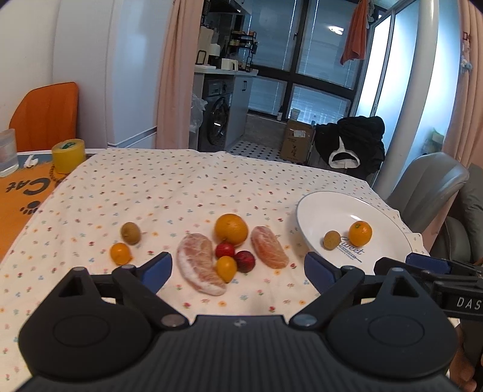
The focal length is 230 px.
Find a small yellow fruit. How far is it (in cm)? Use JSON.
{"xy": [226, 268], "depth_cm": 23.8}
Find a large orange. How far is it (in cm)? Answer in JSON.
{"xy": [231, 229], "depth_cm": 27.0}
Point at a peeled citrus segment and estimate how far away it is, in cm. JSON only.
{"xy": [199, 266], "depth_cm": 23.3}
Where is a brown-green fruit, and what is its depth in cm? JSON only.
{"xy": [131, 233], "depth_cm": 25.1}
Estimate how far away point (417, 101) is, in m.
0.861
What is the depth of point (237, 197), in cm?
38.3
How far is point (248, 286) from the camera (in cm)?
24.1
